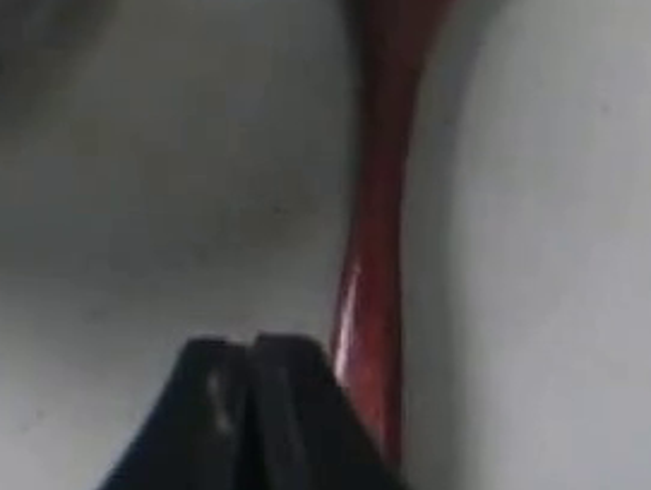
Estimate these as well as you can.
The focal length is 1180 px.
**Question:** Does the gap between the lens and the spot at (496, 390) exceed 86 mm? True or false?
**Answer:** True

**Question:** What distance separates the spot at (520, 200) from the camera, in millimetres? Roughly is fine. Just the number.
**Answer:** 198

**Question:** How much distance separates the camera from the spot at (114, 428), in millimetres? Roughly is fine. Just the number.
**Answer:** 190

